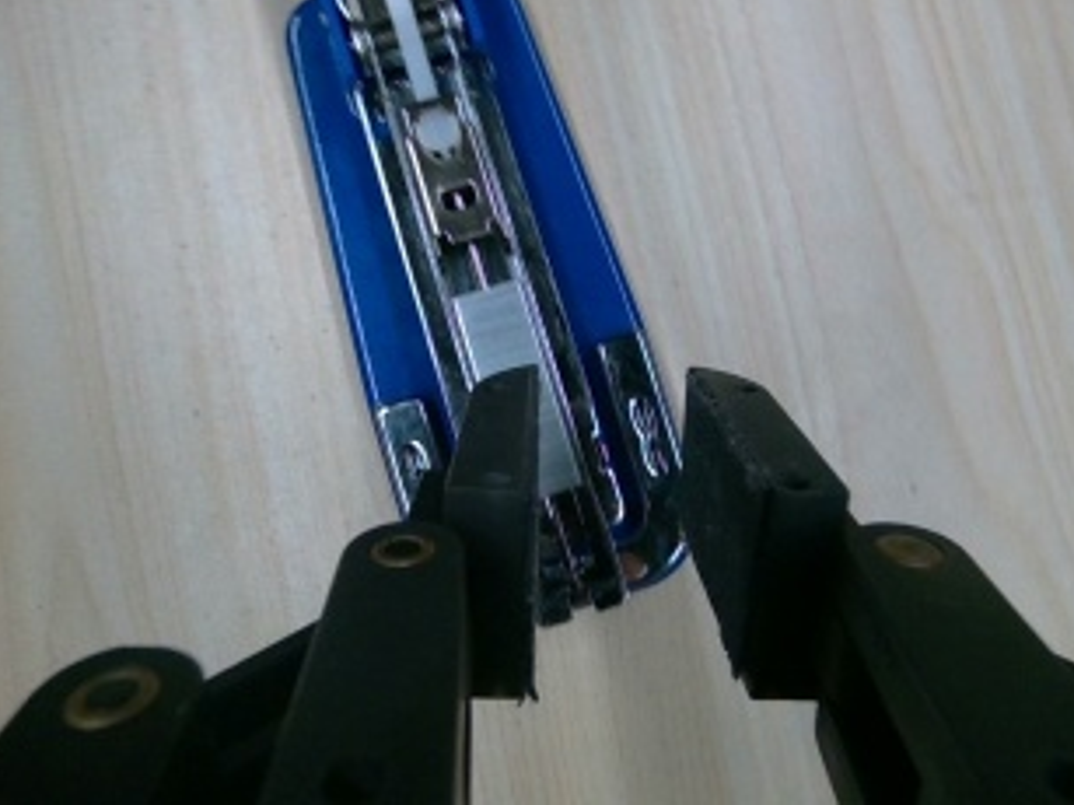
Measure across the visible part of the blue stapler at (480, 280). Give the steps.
Physical span ≈ 5.4 cm
Opposite edges: (350, 320), (611, 241)
Span in pixels = sqrt((611 - 350)^2 + (320 - 241)^2) = 273 px
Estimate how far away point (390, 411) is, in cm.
14.3
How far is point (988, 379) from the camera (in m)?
0.17
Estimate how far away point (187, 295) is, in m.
0.16
